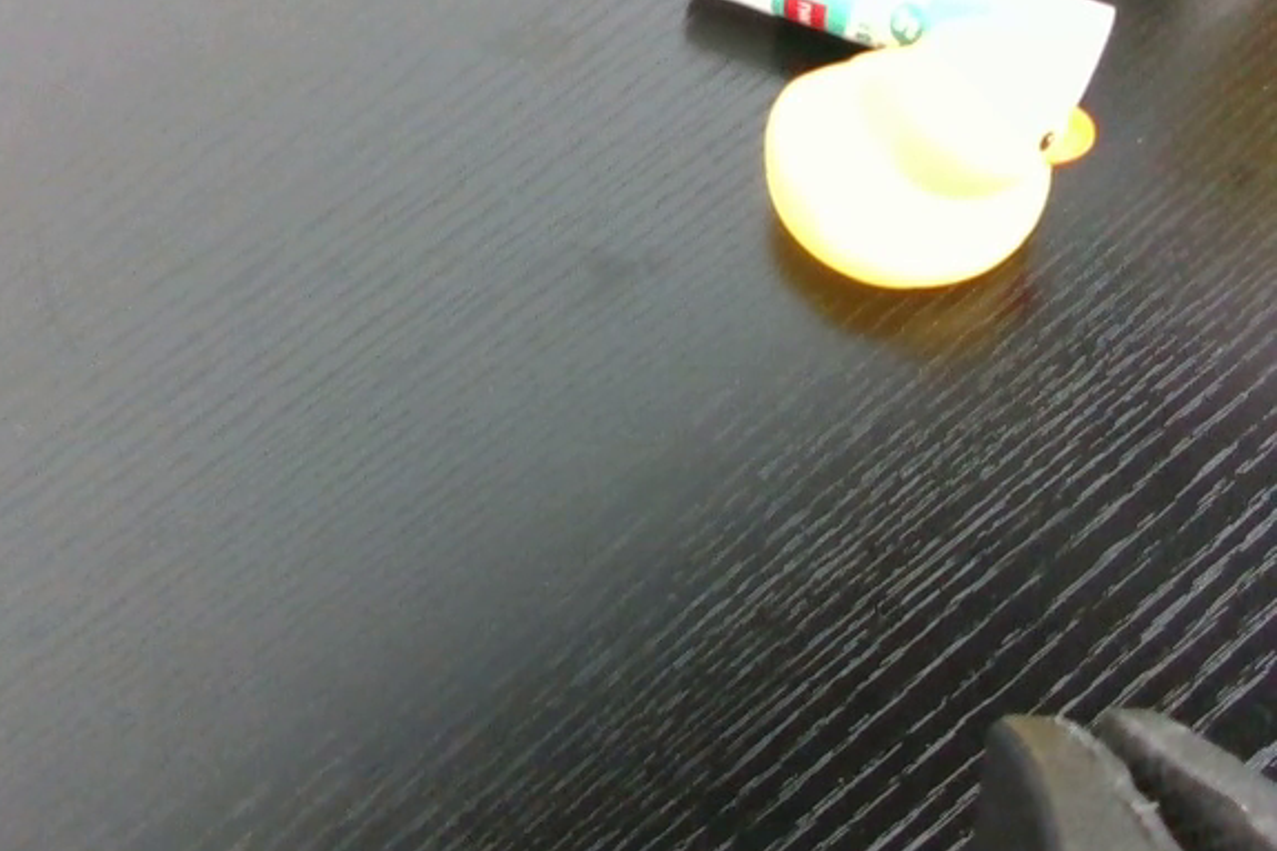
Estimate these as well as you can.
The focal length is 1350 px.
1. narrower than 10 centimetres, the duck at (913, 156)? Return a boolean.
true
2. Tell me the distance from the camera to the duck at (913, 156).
21.6 centimetres
